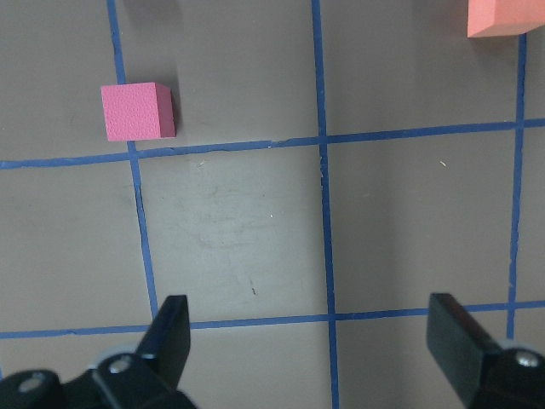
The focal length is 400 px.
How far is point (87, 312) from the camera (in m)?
0.548
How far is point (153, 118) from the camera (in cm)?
43.6
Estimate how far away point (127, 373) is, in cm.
9.6
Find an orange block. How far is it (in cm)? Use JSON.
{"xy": [492, 17], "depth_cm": 41.3}
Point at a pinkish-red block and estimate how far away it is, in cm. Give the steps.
Pixel: (137, 108)
Endpoints: (104, 114), (172, 109)
Size in the image = sqrt((172 - 104)^2 + (114 - 109)^2) = 68 px
Physical size ≈ 7.6 cm
Depth = focal length * physical size / size in the image = 400 * 7.6 / 68 = 44.7 cm
